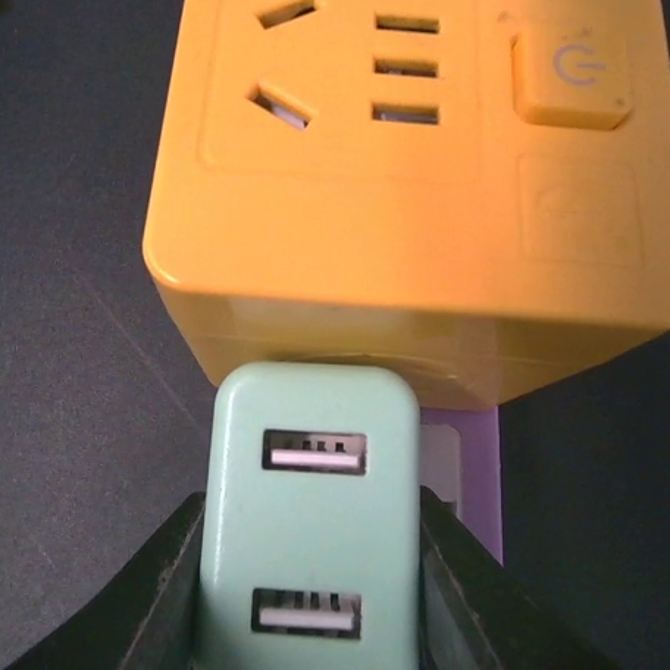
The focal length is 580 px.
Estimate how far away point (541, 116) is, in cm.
6.2
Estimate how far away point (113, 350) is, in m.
0.151
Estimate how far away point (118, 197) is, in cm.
16.4
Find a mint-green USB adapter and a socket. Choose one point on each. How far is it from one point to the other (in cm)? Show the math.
Mint-green USB adapter: at (307, 573), depth ≈ 6.5 cm
Socket: at (419, 178), depth ≈ 6.1 cm
Gap across the image ≈ 4.5 cm
Depth gap = 6.5 - 6.1 = 0.4 cm
Total distance = sqrt(gap across the image^2 + depth gap^2) = sqrt(4.5^2 + 0.4^2) = 4.5 cm
